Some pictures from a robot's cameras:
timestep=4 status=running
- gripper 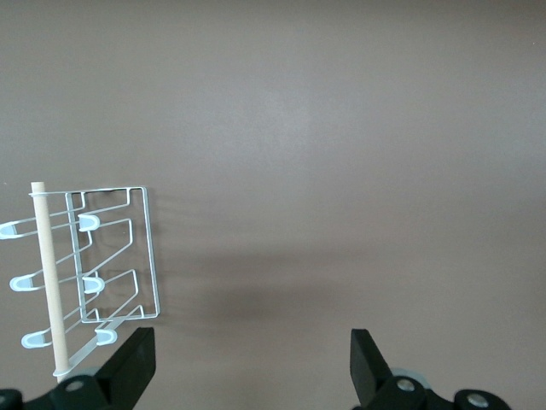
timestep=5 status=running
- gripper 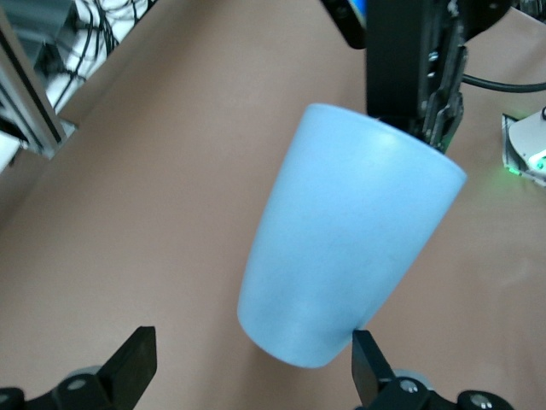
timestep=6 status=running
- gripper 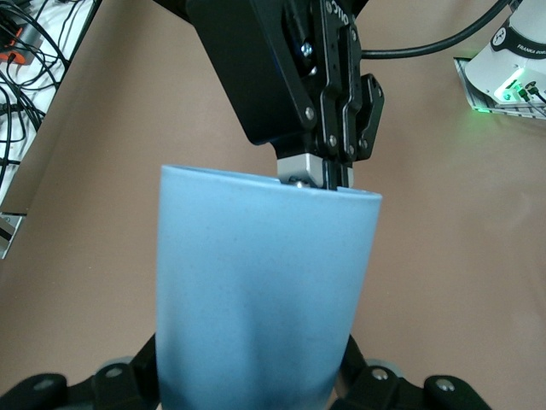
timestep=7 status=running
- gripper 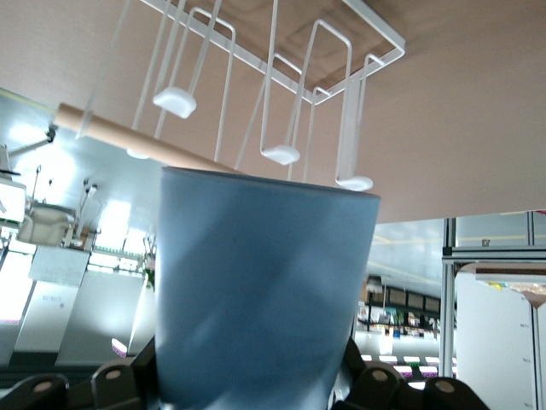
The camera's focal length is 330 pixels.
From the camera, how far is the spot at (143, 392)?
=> Roughly 4.4 inches
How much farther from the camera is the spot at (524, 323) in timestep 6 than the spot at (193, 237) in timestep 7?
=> 18.2 inches
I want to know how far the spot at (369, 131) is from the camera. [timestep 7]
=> Roughly 19.2 inches
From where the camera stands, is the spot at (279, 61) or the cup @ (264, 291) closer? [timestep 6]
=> The cup @ (264, 291)
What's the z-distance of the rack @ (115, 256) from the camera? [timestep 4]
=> Roughly 22.5 inches
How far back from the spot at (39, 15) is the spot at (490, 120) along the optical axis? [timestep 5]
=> Roughly 11.8 inches
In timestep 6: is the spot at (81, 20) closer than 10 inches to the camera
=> No
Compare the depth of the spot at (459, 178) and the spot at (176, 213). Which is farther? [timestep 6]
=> The spot at (459, 178)
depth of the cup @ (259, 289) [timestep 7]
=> Roughly 3.6 inches
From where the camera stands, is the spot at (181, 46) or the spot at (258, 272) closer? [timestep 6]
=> The spot at (258, 272)
